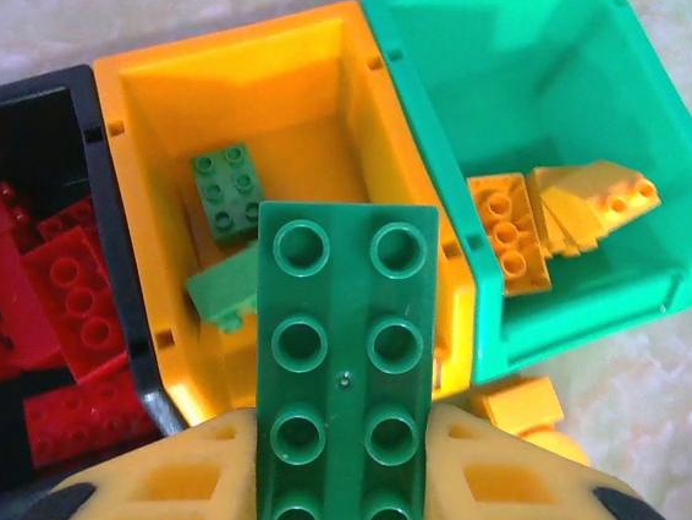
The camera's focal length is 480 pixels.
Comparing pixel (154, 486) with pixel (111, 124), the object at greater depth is pixel (111, 124).
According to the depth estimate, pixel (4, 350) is 0.220 m from the camera.
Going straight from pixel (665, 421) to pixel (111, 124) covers 0.310 m.
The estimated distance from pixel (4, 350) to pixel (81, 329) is 0.045 m.
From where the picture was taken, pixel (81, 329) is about 0.211 m away.
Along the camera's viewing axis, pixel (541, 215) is 0.248 m out.
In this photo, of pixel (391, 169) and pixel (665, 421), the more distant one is pixel (665, 421).
